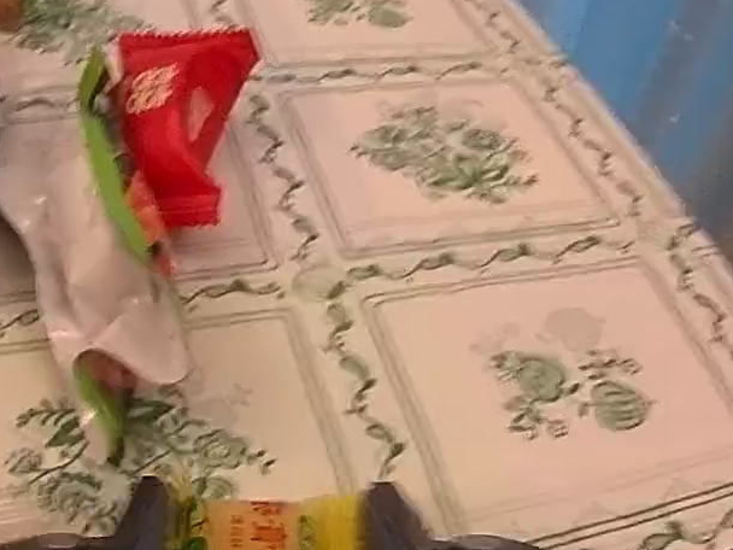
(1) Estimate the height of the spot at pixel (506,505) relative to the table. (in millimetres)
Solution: It's 0 millimetres up.
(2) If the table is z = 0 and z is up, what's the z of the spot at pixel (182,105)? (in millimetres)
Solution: Its height is 26 millimetres.
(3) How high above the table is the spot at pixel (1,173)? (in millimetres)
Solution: It's 22 millimetres up.
